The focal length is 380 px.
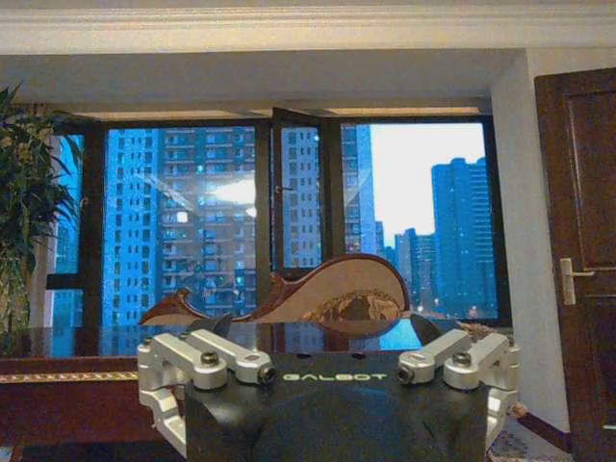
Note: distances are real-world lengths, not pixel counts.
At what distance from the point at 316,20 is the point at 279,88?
55.4 centimetres

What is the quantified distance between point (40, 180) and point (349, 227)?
209.4cm

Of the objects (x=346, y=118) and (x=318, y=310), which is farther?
(x=346, y=118)

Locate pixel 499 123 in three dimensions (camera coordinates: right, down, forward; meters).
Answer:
(1.268, -0.710, 2.436)

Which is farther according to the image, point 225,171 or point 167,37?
point 225,171

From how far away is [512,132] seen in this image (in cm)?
227.7

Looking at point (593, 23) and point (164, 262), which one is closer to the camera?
point (593, 23)

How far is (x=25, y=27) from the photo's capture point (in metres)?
2.066

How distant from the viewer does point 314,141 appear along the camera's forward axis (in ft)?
10.053

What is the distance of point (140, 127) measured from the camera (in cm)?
306.8

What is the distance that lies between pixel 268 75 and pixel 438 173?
161.6cm

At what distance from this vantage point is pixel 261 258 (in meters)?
3.009

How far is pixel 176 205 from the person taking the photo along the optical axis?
3.040 metres

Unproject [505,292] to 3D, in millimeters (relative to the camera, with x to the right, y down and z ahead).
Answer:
(1626, 480, 3021)

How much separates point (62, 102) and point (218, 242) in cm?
148.3

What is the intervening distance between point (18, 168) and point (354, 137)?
2.303 meters

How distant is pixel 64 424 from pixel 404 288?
6.068ft

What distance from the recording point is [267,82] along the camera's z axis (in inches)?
96.76

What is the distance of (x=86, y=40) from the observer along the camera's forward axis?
207.4 cm

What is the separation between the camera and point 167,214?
3.030 m

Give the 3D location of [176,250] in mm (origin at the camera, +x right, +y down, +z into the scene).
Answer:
(-1020, 144, 3007)
